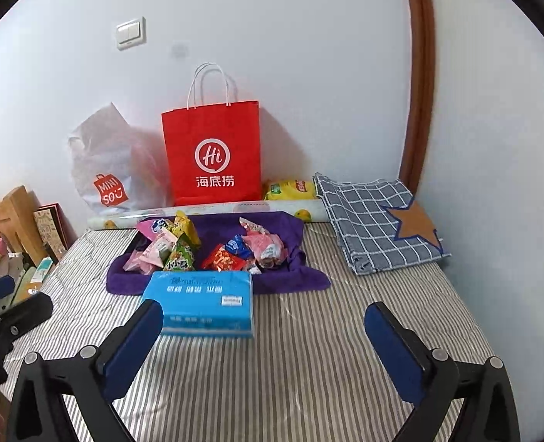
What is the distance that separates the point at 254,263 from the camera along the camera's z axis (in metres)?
0.41

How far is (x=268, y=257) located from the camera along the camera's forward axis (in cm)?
37.1

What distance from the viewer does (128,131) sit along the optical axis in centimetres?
47.8

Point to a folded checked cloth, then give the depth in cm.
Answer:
[375,219], 51.3 cm

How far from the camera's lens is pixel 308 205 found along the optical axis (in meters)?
0.56

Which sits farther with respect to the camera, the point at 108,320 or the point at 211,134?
the point at 211,134

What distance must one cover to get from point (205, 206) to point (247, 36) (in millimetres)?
447

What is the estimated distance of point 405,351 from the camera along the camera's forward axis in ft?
0.22

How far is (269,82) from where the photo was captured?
53.2 centimetres

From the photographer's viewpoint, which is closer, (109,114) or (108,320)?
(108,320)

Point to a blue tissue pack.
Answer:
[202,300]

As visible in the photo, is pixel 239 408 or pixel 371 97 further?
pixel 371 97

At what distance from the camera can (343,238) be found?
1.458 feet

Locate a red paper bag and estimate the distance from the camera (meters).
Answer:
(215, 157), 0.529 meters

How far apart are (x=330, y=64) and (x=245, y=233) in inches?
19.09

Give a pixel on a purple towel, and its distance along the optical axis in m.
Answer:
[290, 277], 0.360 m

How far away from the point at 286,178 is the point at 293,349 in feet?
1.64

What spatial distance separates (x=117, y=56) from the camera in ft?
1.40

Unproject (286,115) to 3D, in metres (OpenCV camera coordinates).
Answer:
(0.040, -0.281, 0.584)

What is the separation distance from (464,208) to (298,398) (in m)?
0.55

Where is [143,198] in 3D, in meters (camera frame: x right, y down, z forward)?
(-0.324, -0.061, 0.537)
